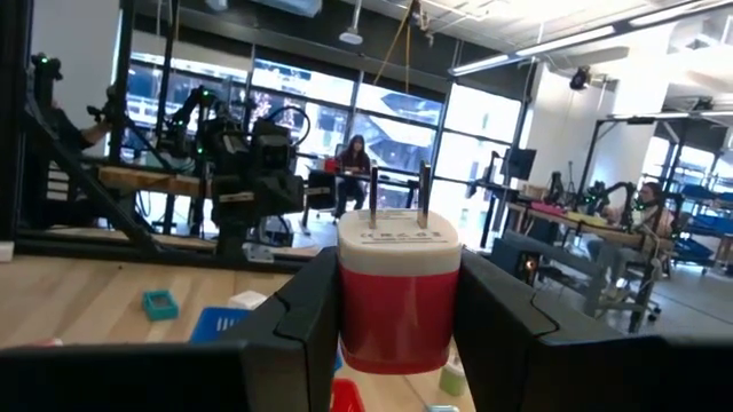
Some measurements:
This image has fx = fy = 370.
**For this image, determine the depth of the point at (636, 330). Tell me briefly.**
About 3.08 m.

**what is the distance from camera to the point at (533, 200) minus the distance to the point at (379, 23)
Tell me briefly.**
-0.64 m, approximately.

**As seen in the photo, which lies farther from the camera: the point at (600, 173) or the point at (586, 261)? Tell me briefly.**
the point at (600, 173)

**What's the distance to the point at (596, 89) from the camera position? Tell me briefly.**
Roughly 4.44 m.

